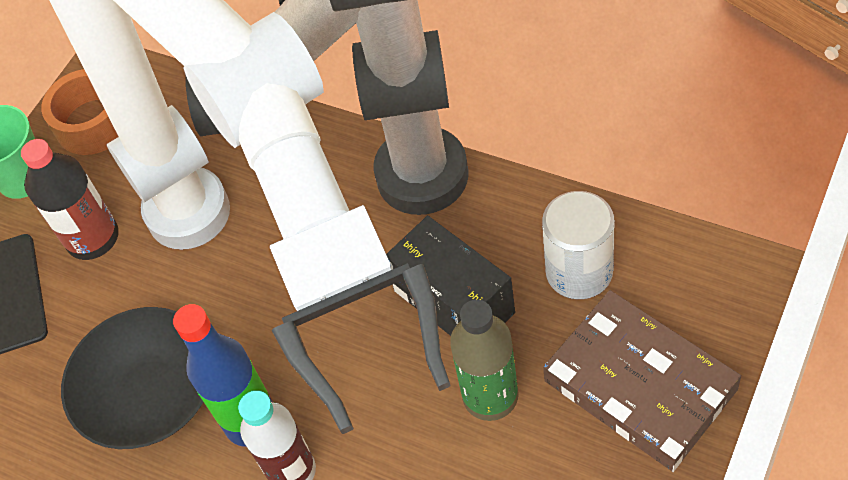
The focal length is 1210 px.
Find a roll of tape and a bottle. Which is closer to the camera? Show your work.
Roll of tape: pixel (65, 104), depth ≈ 154.0 cm
Bottle: pixel (217, 369), depth ≈ 114.8 cm
Compare the depths: 114.8 < 154.0
Answer: bottle
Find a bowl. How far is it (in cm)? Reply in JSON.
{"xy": [130, 381], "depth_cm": 133.5}
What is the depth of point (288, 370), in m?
1.32
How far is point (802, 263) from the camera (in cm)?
75.0
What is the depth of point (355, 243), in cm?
89.7
